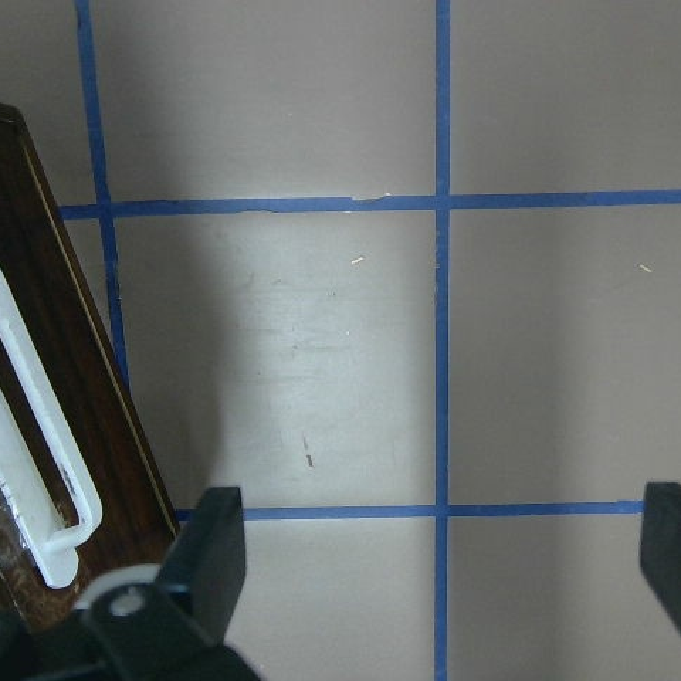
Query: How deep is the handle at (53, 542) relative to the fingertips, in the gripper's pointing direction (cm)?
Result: 15.8
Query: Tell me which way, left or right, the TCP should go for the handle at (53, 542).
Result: left
